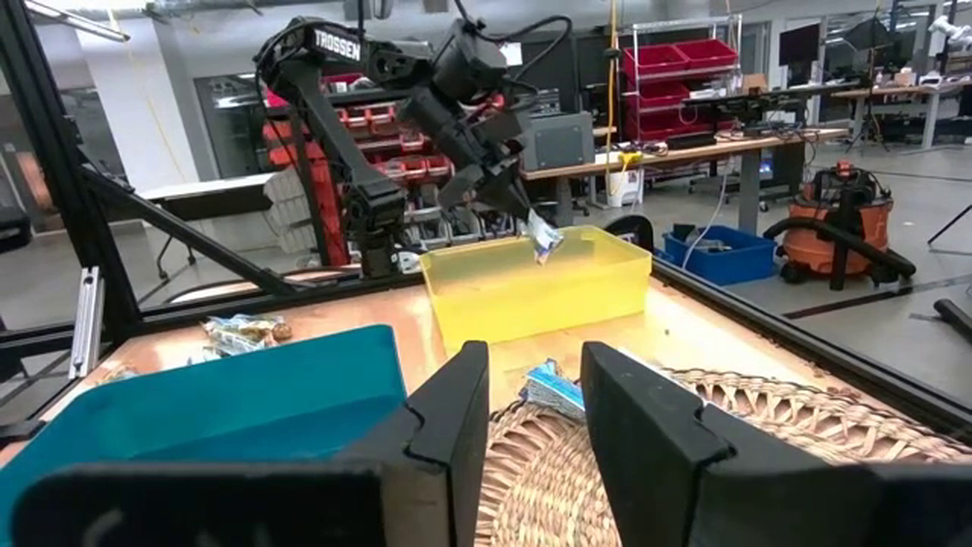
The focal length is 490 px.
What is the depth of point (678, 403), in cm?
7.5
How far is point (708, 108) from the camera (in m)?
3.565
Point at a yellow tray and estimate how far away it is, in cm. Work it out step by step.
Position in the image: (504, 298)
Opposite edges: (433, 304), (650, 256)
Size in the image = sqrt((650 - 433)**2 + (304 - 256)**2) = 222 px
Real size ~ 24.4 cm
Distance = focal length * real size / size in the image = 490 * 24.4 / 222 = 53.9 cm
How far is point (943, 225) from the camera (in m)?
3.337
